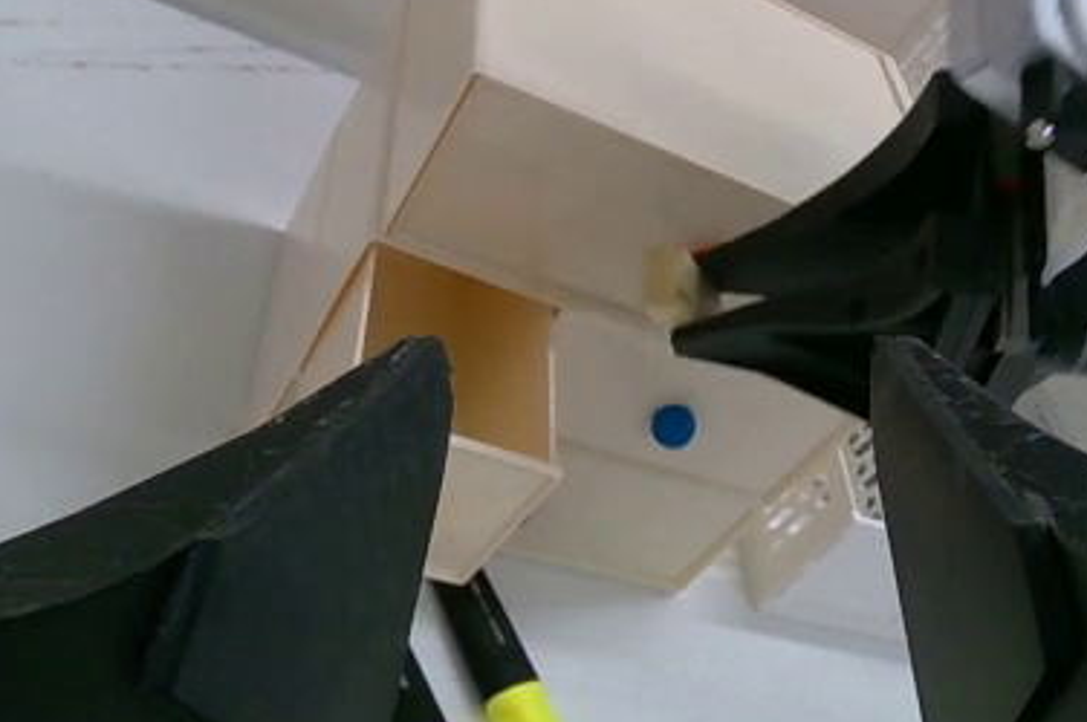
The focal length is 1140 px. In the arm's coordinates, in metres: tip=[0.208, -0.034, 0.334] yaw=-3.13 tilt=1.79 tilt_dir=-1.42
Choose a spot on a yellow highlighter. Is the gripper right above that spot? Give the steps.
Yellow highlighter: pixel (510, 694)
Where the gripper would land: below the image
Offset right in the image ~ 0.114 m
Offset up in the image ~ 0.154 m
Image right, in the arm's axes = (cos(yaw), sin(yaw)) = (cos(-3.13), sin(-3.13)) = (-1.000, -0.012)
Image up, in the arm's axes = (-sin(yaw), cos(yaw)) = (0.012, -1.000)
Move = offset right * image right + offset up * image up = 0.114 * (-1.000, -0.012) + 0.154 * (0.012, -1.000) = (-0.112, -0.155) m
New position = tip + move = (0.208, -0.034) + (-0.112, -0.155) = (0.096, -0.189) m
Length of the move = sqrt((-0.112)**2 + (-0.155)**2) = 0.191 m
Lined up (within 0.02 m)? 0.191 >= 0.02, so no
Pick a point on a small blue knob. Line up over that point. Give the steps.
Small blue knob: pixel (672, 423)
Where the gripper would land: below the image
Offset right in the image ~ 0.127 m
Offset up in the image ~ 0.227 m
Image right, in the arm's axes = (cos(yaw), sin(yaw)) = (cos(-3.13), sin(-3.13)) = (-1.000, -0.012)
Image up, in the arm's axes = (-sin(yaw), cos(yaw)) = (0.012, -1.000)
Move = offset right * image right + offset up * image up = 0.127 * (-1.000, -0.012) + 0.227 * (0.012, -1.000) = (-0.124, -0.229) m
New position = tip + move = (0.208, -0.034) + (-0.124, -0.229) = (0.084, -0.263) m
Length of the move = sqrt((-0.124)**2 + (-0.229)**2) = 0.260 m
Lined up to begin with (within 0.02 m)? 0.260 >= 0.02, so no
